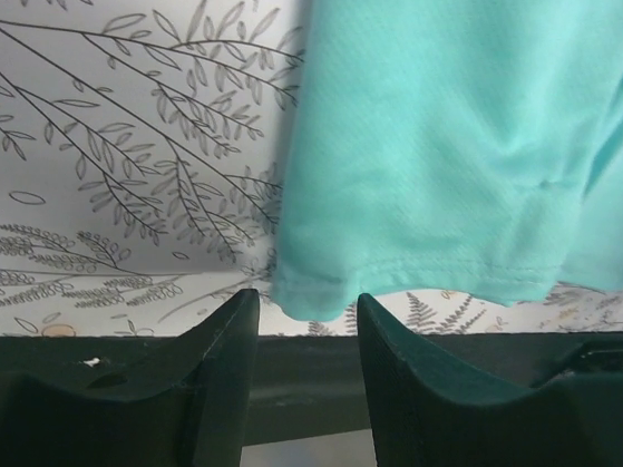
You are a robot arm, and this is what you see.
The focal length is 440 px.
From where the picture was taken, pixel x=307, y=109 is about 114mm away.
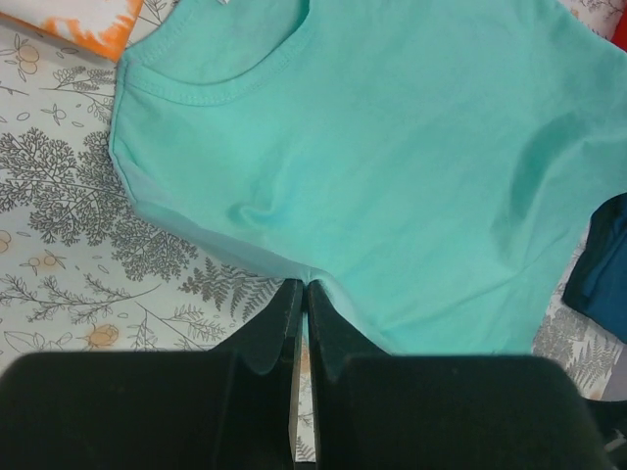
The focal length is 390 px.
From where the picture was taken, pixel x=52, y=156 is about 246mm away.
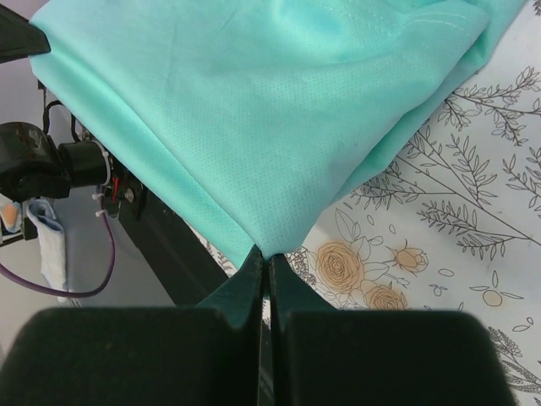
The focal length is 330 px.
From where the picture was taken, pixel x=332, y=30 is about 170mm away.
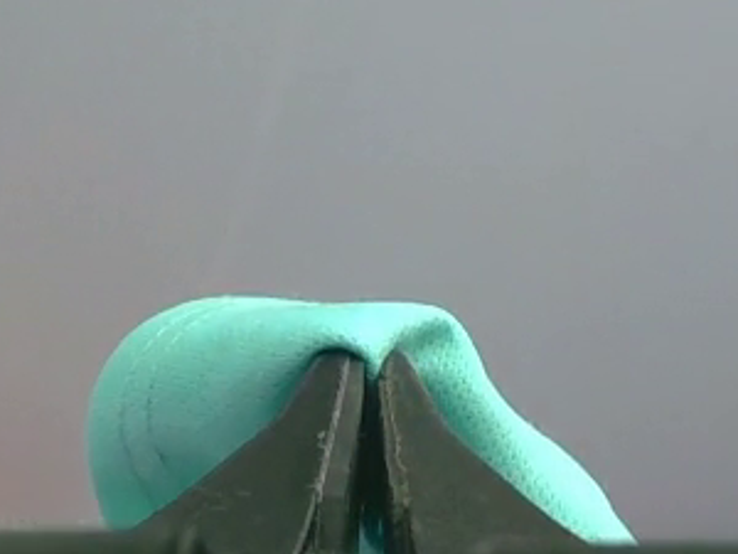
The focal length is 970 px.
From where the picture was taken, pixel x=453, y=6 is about 642mm away.
